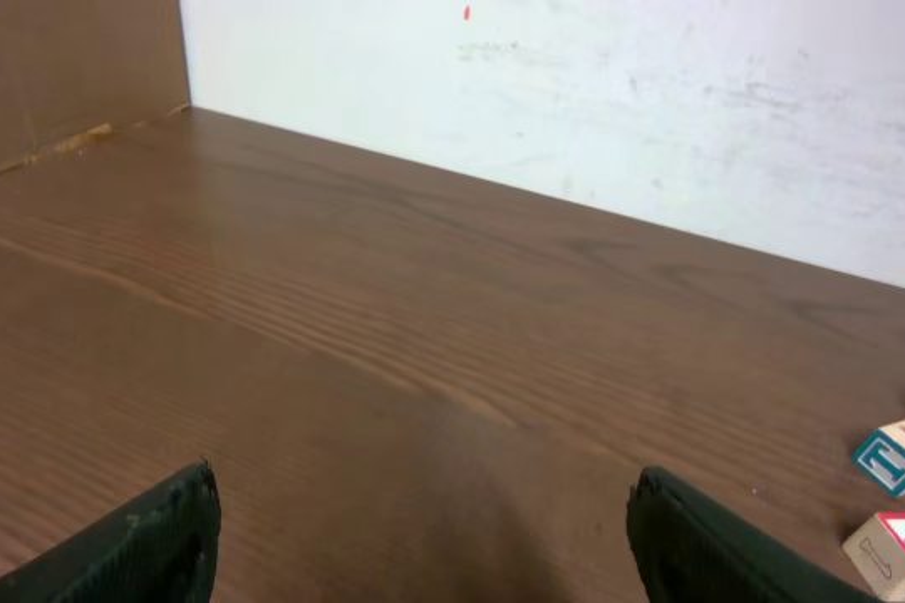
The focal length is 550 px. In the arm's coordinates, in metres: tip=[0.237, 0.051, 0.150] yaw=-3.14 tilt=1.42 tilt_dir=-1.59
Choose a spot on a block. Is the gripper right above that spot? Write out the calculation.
Block: pixel (904, 458)
Going straight down, the gripper lands: below the picture
Error right in the picture ≈ 0.295 m
Error up in the picture ≈ 0.146 m
Picture right, in the arm's axes = (cos(yaw), sin(yaw)) = (cos(-3.14), sin(-3.14)) = (-1.000, -0.002)
Picture up, in the arm's axes = (-sin(yaw), cos(yaw)) = (0.002, -1.000)
Move = error right × picture right + error up × picture up = 0.295 × (-1.000, -0.002) + 0.146 × (0.002, -1.000) = (-0.295, -0.147) m
New position = tip + move = (0.237, 0.051) + (-0.295, -0.147) = (-0.058, -0.096) m
Length of the move = √((-0.295)² + (-0.147)²) = 0.330 m
Lined up (within 0.02 m)? 0.330 ≥ 0.02, so no
